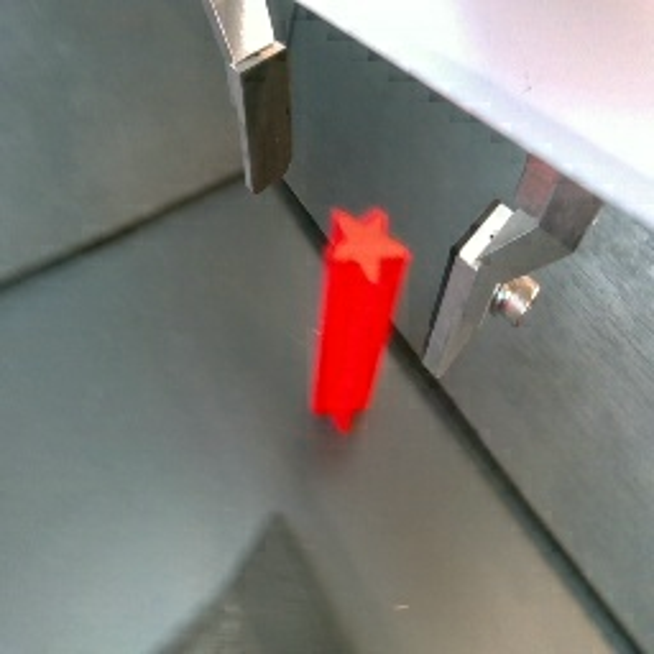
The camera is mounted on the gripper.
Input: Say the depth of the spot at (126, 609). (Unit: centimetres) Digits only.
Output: 18.8
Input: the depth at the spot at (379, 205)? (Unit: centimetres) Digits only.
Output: 28.0
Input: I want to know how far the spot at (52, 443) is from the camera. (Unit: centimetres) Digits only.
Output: 22.2
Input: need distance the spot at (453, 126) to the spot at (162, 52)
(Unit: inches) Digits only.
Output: 8.4
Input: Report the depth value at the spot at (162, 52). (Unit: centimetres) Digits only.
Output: 29.4
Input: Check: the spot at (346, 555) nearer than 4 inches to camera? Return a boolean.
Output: False
